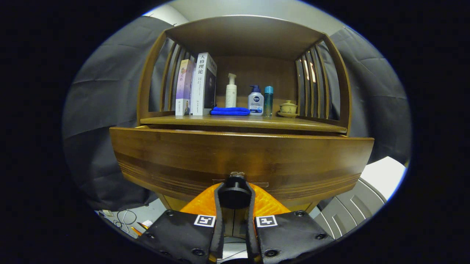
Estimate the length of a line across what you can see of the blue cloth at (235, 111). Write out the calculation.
Actual size ≈ 13.1 cm
Opposite edges: (211, 111), (249, 111)
Size in pixels = 249 − 211 = 38 px
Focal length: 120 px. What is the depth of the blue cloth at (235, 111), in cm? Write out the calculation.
Distance from the camera = focal length × actual size ÷ size in pixels = 120 × 13.1 ÷ 38 = 41.4 cm
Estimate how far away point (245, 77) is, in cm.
51.9
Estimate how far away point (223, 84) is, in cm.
52.9
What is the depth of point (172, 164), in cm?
15.0
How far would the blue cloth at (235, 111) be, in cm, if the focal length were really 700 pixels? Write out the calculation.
Distance from the camera = focal length × actual size ÷ size in pixels = 700 × 13.1 ÷ 38 = 241.3 cm
